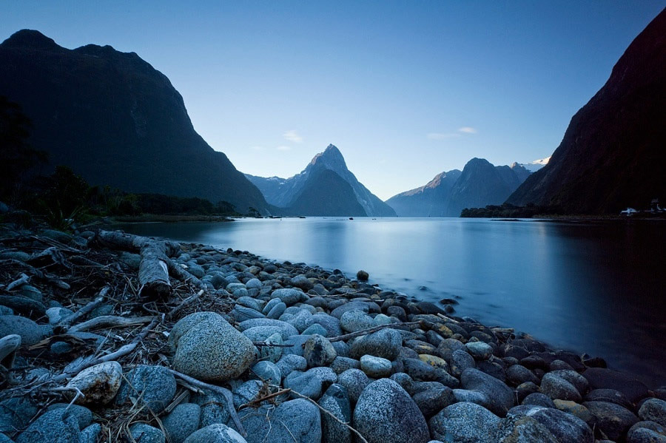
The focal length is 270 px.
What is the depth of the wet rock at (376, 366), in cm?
323.8
